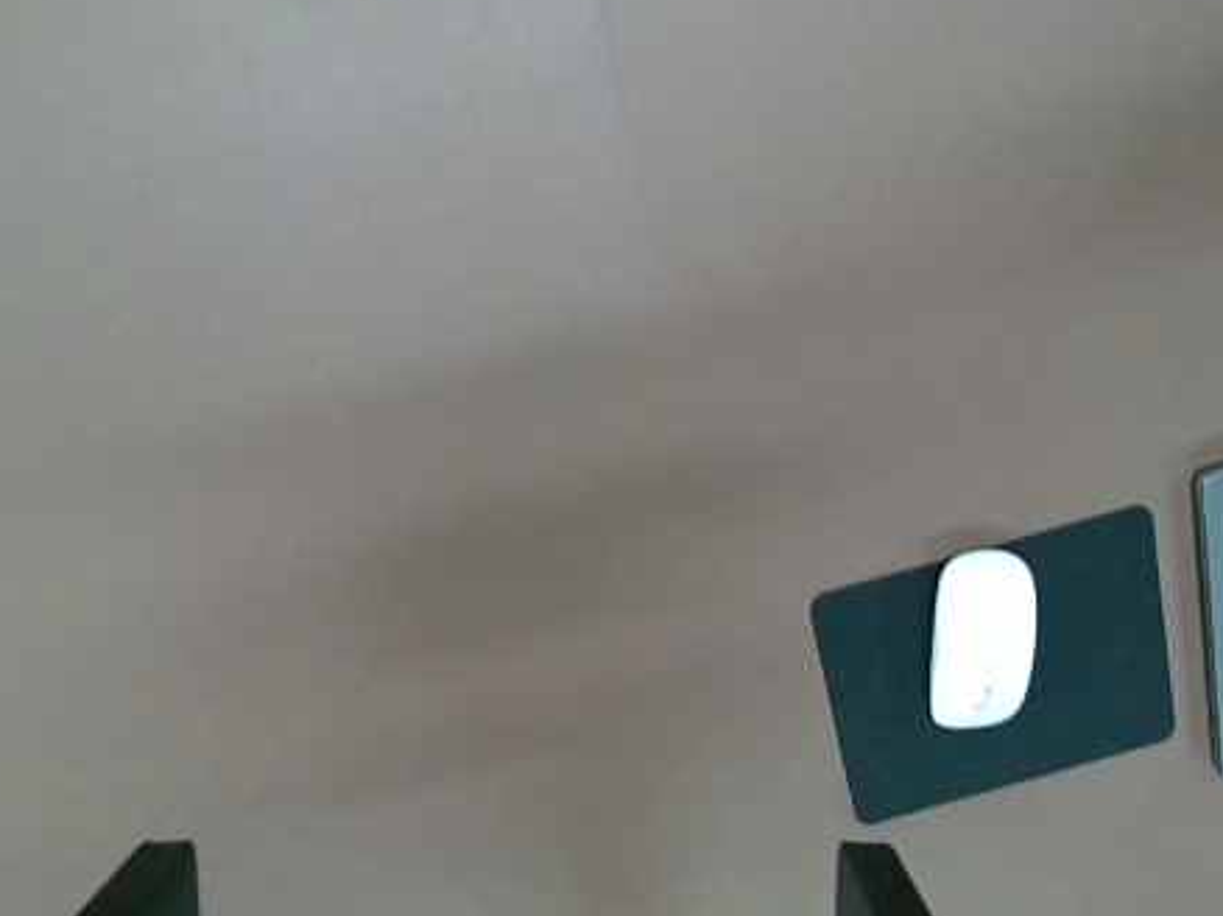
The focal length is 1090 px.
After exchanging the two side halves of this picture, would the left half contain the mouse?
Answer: Yes
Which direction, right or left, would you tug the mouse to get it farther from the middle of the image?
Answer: Right
